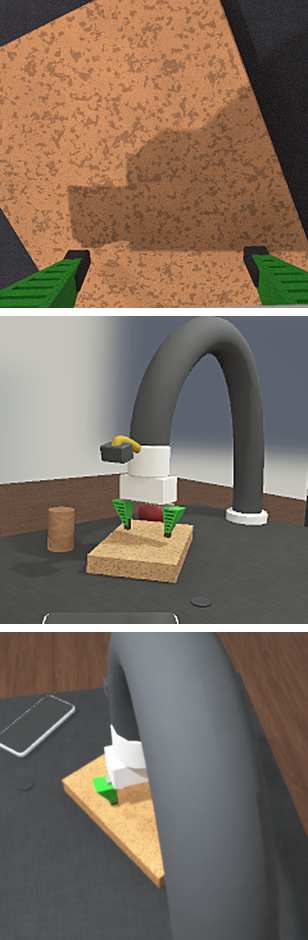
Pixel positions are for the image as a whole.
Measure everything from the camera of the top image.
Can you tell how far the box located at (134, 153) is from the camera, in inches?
5.3 inches

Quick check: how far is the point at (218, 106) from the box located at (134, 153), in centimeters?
4.2 centimeters

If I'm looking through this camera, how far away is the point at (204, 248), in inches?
5.6 inches

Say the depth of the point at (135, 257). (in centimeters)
14.6 centimeters

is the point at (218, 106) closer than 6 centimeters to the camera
no

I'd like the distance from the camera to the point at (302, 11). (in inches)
5.5 inches

